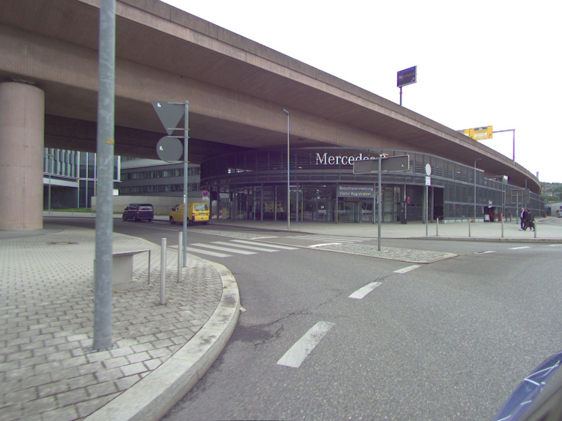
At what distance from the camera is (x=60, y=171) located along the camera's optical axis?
60253 mm

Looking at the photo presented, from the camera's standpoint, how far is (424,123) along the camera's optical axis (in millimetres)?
39889

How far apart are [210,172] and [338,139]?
15.2m

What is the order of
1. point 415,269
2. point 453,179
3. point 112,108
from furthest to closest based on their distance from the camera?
1. point 453,179
2. point 415,269
3. point 112,108

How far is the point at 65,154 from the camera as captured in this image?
61812 millimetres

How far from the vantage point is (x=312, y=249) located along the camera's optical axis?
41.4ft

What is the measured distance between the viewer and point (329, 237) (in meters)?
17.8

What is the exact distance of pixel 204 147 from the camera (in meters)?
41.7

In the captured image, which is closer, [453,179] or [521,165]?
[453,179]

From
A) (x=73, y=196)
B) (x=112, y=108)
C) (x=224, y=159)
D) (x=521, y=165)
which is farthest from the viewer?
(x=521, y=165)

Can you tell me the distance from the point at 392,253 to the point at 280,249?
12.3 feet

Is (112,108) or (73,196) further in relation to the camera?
(73,196)

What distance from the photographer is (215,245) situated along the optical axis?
13.7 metres

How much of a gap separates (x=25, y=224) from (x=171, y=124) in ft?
46.5

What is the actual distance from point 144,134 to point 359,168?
96.9ft

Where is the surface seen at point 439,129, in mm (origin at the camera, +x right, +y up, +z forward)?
(18876, 9348, 43084)

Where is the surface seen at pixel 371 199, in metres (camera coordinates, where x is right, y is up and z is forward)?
(9.80, 1.14, 38.76)

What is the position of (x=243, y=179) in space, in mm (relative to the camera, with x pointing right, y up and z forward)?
(-3946, 3141, 36463)

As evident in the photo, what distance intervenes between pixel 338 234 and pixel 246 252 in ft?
32.7

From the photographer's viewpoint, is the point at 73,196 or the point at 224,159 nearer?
the point at 224,159

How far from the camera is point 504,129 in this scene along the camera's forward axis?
251 feet

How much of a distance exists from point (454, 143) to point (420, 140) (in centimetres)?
679

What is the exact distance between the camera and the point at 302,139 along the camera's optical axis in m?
33.3
